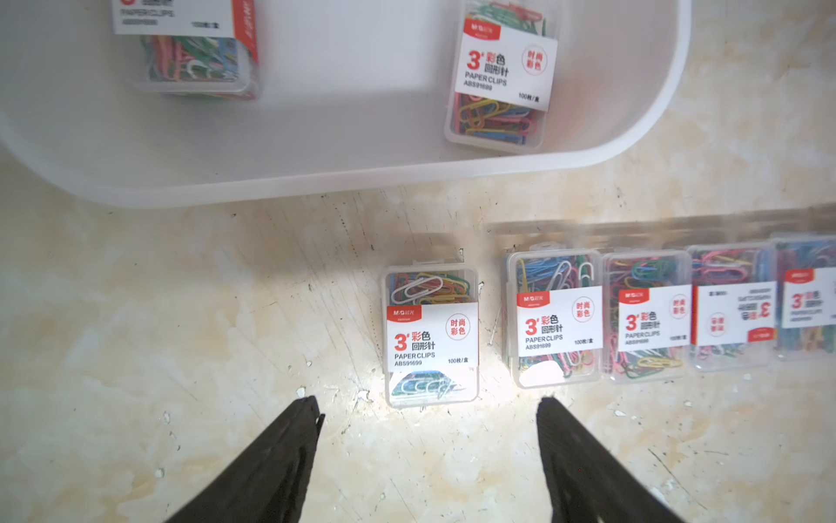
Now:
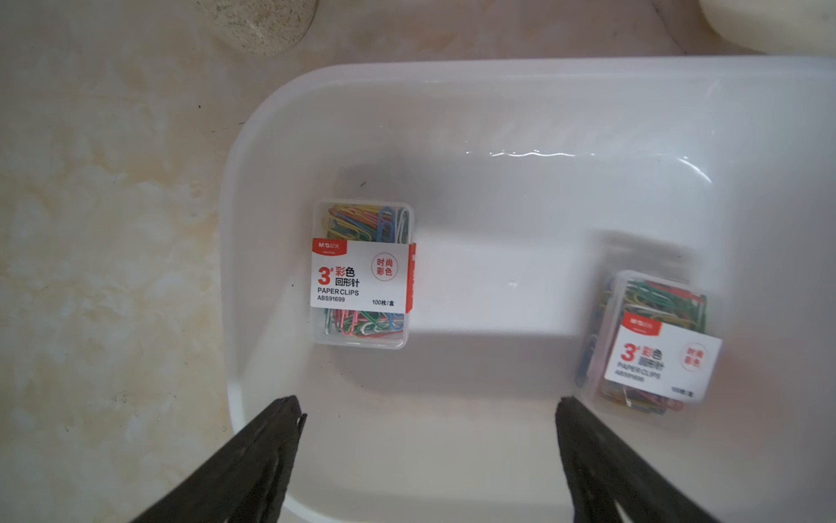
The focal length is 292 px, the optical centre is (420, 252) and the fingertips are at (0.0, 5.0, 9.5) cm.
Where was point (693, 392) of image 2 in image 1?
[539, 97]
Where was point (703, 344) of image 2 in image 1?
[542, 47]
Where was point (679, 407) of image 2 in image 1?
[533, 128]
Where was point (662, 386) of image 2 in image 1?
[509, 94]
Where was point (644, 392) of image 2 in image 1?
[497, 108]
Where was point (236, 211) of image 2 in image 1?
out of view
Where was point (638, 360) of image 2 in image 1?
[484, 68]
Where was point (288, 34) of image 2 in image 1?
out of view
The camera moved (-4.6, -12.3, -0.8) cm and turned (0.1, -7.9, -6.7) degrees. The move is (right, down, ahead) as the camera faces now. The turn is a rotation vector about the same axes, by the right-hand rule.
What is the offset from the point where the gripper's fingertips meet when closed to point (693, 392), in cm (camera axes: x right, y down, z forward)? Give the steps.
In image 1: (539, 97)
Lens distortion: small
Without the rotation = (539, 97) rotated by (-0.1, 7.9, 6.7) degrees = (608, 105)
Shift in y = 105 - 392 = -287 px
Pixels from centre = 105 - 252 = -147 px
Depth = (focal length * move down - pixels from centre * move ahead) / shift = (292 * (-12.3) - (-147) * (-0.8)) / (-287) = (-3591.6 - 117.6) / (-287) = -3709.2 / (-287) = 12.9 cm
Right of the camera ~ 12.1 cm
Down from the camera ~ 5.8 cm
From the fingertips = (right, down, depth) - fingertips = (12.1, 5.8, 12.9) - (0.0, 5.0, 9.5) = (12.1, 0.8, 3.4) cm
Between the fingers? no
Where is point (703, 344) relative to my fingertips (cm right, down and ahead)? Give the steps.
In image 1: (542, 47)
Lens distortion: small
Without the rotation = (542, 47) rotated by (-0.1, 7.9, 6.7) degrees = (618, 51)
Shift in y = 51 - 344 = -293 px
Pixels from centre = 51 - 252 = -201 px
Depth = (focal length * move down - pixels from centre * move ahead) / shift = (292 * (-12.3) - (-201) * (-0.8)) / (-293) = (-3591.6 - 160.8) / (-293) = -3752.4 / (-293) = 12.8 cm
Right of the camera ~ 12.4 cm
Down from the camera ~ 3.8 cm
From the fingertips = (right, down, depth) - fingertips = (12.4, 3.8, 12.8) - (0.0, 5.0, 9.5) = (12.4, -1.2, 3.3) cm
Between the fingers? no
